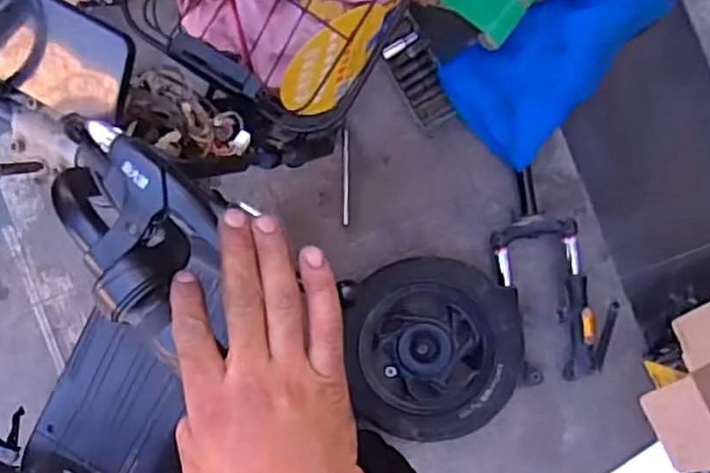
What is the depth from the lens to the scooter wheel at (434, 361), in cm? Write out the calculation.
Edges: (432, 255), (432, 442)
Actual span parallel to the image plane ~ 38.5 cm
Apparent span = 442 - 255 = 187 px
Focal length ~ 680 px
Depth = focal length * actual span / apparent span = 680 * 38.5 / 187 = 140.0 cm
